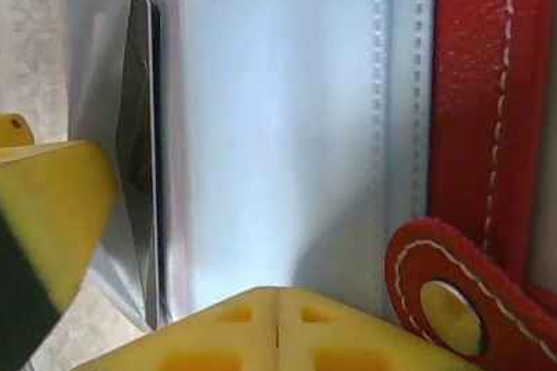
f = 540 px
What distance lies between the card holder @ [484, 64] and the tips of the gripper? Tell me briefly. 5.5 centimetres away.
